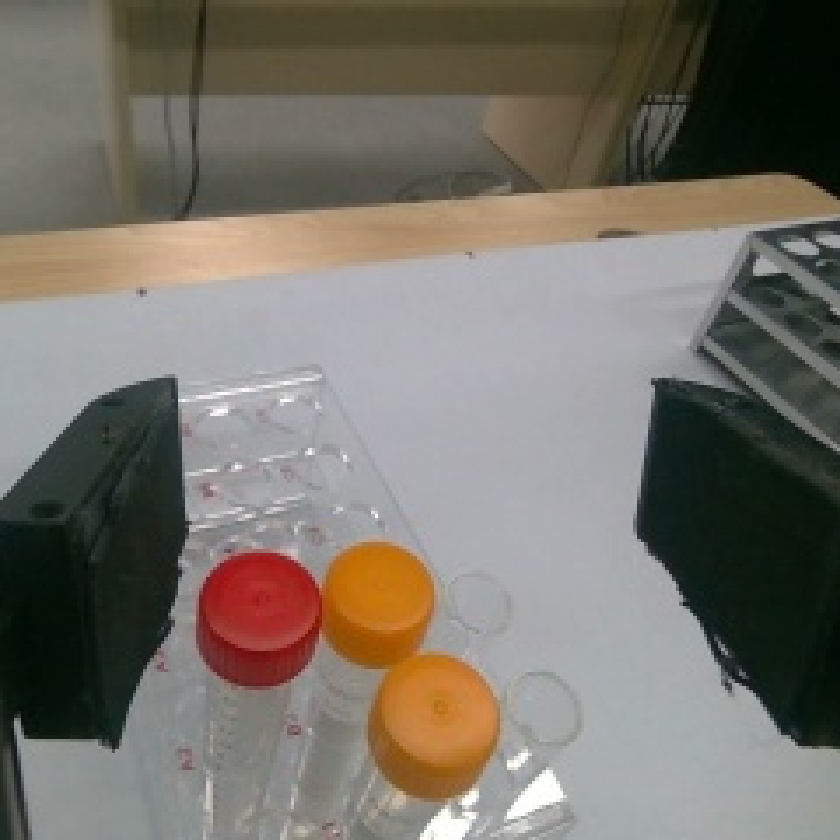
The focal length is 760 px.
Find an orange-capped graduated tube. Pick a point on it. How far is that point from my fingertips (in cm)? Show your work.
Where the fingertips would meet: pixel (403, 434), depth ≈ 11.2 cm
Orange-capped graduated tube: pixel (435, 708), depth ≈ 12.3 cm
Forward = object depth − fingertip depth = 12.3 − 11.2 = 1.1 cm
Right of the fingertips ≈ 0.6 cm
Down from the fingertips ≈ 4.5 cm
Total distance = √(forward² + right² + down²) = √(1.1² + 0.6² + 4.5²) = 4.7 cm
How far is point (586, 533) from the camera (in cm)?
31.4
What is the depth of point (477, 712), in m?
0.123
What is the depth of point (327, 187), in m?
1.941
